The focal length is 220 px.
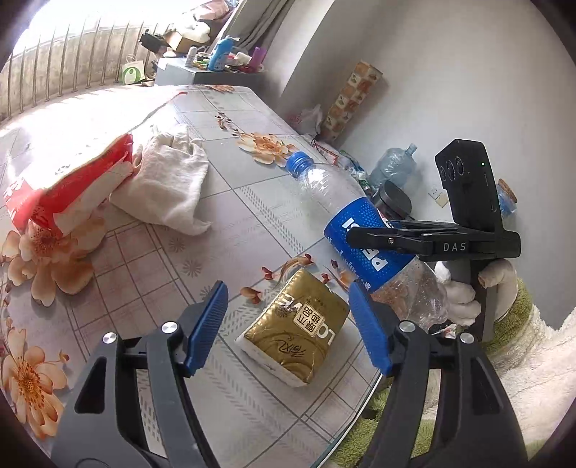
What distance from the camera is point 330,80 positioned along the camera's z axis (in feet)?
4.622

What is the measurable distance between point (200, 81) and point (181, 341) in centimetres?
107.5

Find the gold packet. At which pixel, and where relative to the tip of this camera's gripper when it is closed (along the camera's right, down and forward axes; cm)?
[295, 335], offset (0.4, 3.2, -0.4)

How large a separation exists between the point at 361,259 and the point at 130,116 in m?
0.369

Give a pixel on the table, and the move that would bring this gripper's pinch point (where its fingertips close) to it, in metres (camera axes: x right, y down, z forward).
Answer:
(234, 202), offset (-0.056, -0.062, 0.091)

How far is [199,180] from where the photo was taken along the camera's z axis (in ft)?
0.654

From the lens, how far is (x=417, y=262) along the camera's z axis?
304 millimetres

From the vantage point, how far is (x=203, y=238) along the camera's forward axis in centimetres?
17.8

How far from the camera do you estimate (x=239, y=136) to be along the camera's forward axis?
1.037 feet

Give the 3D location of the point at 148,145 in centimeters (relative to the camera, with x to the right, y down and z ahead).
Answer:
(-14.4, -8.5, 18.1)

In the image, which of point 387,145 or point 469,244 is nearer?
point 469,244

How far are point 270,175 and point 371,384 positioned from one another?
261mm

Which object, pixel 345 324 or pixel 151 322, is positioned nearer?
pixel 151 322

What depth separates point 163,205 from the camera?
159 millimetres

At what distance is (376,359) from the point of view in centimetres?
7.0

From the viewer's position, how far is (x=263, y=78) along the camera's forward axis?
1.147m

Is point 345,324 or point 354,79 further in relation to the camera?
point 354,79

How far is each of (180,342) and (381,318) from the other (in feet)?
0.262

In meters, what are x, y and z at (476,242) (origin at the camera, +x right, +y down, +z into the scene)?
(0.145, 0.010, 0.125)
